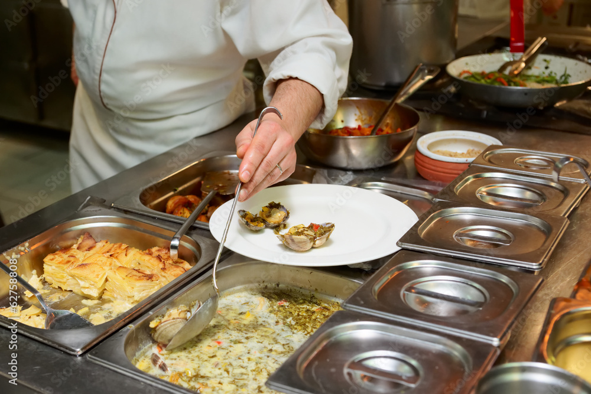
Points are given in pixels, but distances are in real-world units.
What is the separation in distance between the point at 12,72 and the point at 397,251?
4014mm

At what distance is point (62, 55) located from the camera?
4078 millimetres

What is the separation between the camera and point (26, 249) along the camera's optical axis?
1.17 m

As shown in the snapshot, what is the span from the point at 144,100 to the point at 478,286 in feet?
3.57

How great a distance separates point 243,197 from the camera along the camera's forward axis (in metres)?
1.14

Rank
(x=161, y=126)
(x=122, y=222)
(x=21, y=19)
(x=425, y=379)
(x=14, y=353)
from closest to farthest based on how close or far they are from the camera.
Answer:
(x=425, y=379)
(x=14, y=353)
(x=122, y=222)
(x=161, y=126)
(x=21, y=19)

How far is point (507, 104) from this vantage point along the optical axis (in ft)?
5.82

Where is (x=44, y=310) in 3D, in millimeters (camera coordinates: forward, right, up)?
(1063, -463, -209)

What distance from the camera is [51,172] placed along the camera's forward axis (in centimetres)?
400

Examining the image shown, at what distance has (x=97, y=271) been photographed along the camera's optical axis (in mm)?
1128

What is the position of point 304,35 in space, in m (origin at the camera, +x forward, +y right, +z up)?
(1.43, 0.02, 0.40)

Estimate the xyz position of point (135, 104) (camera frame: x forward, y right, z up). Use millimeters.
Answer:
(1638, -454, 262)

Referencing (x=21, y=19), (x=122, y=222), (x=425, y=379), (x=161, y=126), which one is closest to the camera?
(x=425, y=379)

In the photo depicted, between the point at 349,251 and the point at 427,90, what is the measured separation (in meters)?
1.16

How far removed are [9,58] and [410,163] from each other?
12.0 ft

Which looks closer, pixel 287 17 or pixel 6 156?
pixel 287 17

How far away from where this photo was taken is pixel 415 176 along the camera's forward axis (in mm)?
1497

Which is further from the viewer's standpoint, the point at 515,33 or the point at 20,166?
the point at 20,166

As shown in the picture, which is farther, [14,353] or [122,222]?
[122,222]

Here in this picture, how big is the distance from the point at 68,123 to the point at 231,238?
348 cm

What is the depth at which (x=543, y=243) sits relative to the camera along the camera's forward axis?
1021mm

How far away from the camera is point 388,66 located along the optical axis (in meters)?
2.13

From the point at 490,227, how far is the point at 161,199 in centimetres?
80
